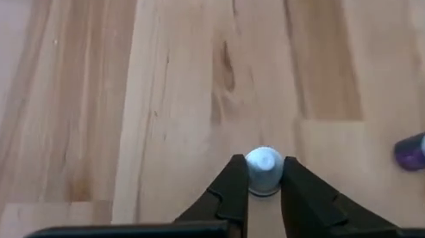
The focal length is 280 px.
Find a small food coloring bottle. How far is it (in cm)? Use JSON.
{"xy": [263, 171], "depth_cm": 9.9}
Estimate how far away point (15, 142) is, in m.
0.13
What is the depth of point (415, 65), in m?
0.18
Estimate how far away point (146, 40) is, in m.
0.15
